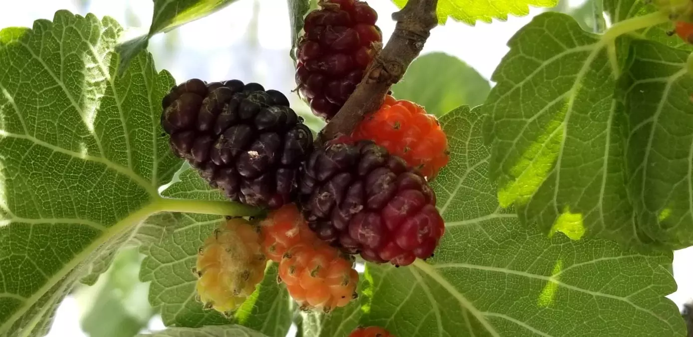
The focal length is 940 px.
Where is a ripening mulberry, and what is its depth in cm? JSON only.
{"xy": [238, 139], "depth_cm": 14.5}
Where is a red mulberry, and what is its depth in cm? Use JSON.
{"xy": [370, 203], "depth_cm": 13.9}
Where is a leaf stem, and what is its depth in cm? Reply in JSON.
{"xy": [206, 207], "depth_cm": 15.9}
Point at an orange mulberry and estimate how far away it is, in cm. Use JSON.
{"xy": [407, 135], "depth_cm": 15.3}
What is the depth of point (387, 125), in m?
0.154
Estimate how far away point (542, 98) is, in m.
0.146
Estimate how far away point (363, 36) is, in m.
0.160
